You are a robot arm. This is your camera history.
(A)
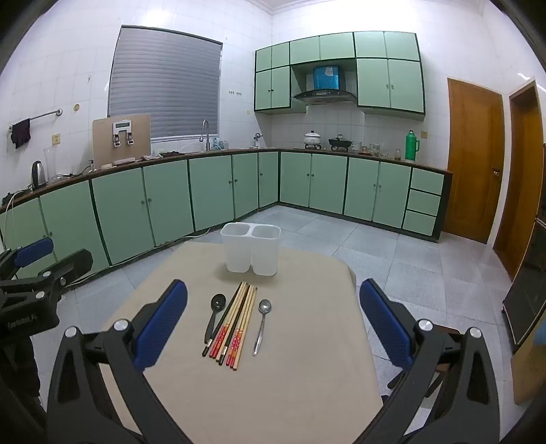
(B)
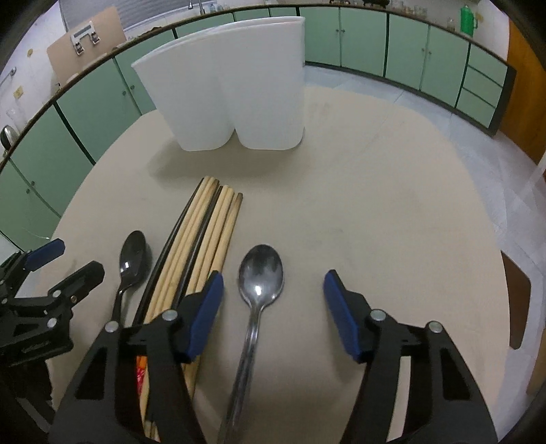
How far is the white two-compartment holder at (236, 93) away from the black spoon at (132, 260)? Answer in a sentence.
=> Taking depth into account, the white two-compartment holder at (236, 93) and the black spoon at (132, 260) are 0.15 m apart.
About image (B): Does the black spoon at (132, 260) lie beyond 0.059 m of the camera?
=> yes
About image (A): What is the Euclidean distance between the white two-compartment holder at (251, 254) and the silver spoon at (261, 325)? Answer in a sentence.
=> The silver spoon at (261, 325) lies at a distance from the white two-compartment holder at (251, 254) of about 0.20 m.
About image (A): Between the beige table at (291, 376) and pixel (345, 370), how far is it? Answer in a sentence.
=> Going straight from pixel (345, 370) to the beige table at (291, 376) covers 0.10 m.
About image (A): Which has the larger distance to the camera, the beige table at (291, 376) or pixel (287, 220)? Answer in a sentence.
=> Out of the beige table at (291, 376) and pixel (287, 220), the one further from the camera is pixel (287, 220).
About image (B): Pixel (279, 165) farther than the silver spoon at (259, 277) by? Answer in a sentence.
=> Compared with the silver spoon at (259, 277), pixel (279, 165) is farther from the lens by 0.06 m.
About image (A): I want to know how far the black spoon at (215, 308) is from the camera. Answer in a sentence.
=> The distance from the camera to the black spoon at (215, 308) is 0.43 m.
